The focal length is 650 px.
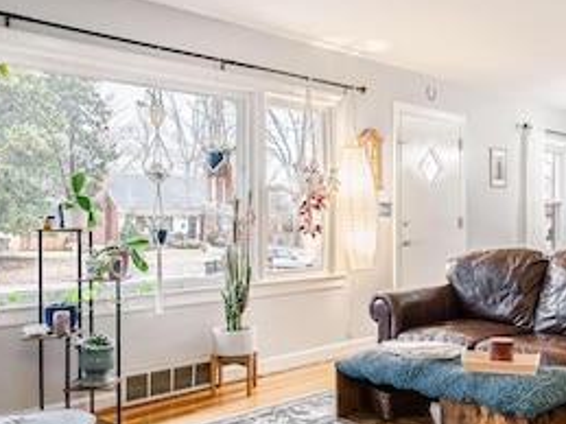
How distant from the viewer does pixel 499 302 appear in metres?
3.90

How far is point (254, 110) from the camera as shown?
4.61 metres

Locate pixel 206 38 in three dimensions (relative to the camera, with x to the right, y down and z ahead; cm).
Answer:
(-46, -111, 438)

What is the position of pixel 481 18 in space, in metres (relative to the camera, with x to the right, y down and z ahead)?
(1.31, -1.26, 4.11)

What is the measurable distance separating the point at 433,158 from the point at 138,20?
2.89 metres

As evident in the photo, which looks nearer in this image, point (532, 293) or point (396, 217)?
point (532, 293)

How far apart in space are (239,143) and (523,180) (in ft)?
12.0

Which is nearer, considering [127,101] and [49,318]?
[49,318]

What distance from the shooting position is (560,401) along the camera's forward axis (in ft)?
7.15

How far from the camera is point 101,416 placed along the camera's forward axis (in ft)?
12.4

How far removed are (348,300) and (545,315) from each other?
1.83 meters

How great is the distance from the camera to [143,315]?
4074 mm

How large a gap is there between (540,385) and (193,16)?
320 cm

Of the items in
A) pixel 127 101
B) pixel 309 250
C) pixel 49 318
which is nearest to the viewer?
pixel 49 318

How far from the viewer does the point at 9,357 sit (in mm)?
3614

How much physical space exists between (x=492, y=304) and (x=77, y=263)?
2455mm

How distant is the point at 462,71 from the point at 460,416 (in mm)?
3985

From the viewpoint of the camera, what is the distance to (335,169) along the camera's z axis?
5.00m

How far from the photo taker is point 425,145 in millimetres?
5749

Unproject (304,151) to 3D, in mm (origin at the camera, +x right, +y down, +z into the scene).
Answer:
(194, -446, 4921)

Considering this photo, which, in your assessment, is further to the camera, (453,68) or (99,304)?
(453,68)

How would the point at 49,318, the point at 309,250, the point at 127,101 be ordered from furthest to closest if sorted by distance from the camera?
the point at 309,250 → the point at 127,101 → the point at 49,318

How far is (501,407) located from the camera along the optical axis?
2117mm
